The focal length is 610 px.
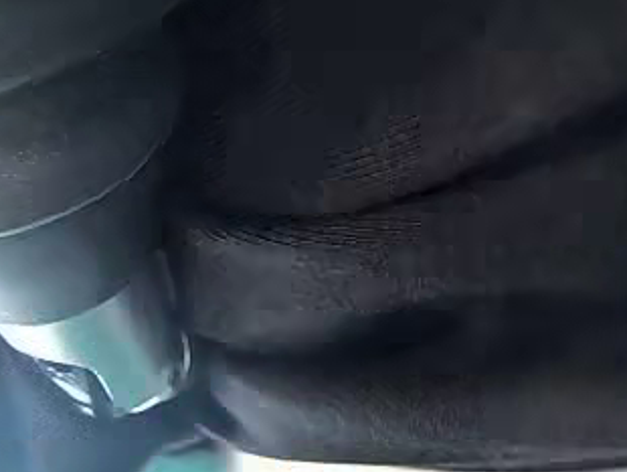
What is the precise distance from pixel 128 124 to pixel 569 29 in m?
0.042

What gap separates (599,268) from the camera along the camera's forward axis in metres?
0.071

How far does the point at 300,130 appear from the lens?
0.209 feet

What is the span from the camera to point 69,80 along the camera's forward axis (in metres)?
0.050

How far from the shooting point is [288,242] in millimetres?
65

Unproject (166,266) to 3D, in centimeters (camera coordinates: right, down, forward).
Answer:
(-1.8, 0.4, 7.1)

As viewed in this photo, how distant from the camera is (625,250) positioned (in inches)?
2.77

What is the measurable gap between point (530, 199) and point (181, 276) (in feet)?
0.128

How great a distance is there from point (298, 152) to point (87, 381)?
0.042 metres

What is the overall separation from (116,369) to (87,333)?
1.0 cm

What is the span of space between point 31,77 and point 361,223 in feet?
0.116

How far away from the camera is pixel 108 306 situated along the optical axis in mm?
67

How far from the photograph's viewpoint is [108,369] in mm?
76

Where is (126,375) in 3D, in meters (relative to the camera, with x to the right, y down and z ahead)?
(-0.025, 0.019, 0.079)

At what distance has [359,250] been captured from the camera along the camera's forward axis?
0.215 feet

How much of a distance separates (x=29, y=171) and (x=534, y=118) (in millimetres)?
48

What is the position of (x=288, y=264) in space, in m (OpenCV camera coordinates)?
(-0.003, 0.003, 0.066)

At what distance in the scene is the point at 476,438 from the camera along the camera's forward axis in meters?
0.083
